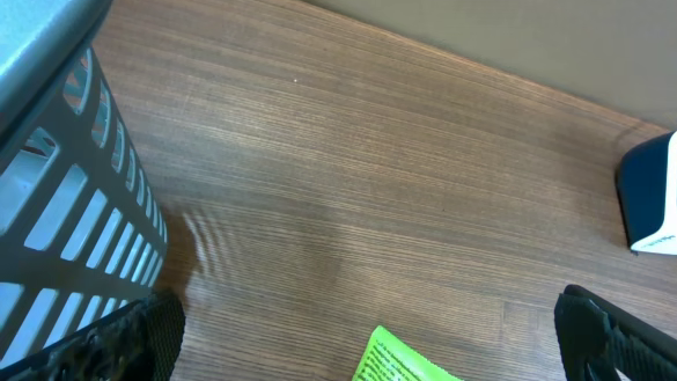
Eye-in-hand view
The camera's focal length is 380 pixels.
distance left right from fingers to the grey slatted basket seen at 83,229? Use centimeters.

left 11.0

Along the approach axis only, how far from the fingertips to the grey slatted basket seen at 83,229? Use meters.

0.048

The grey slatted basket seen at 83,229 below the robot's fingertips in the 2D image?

no

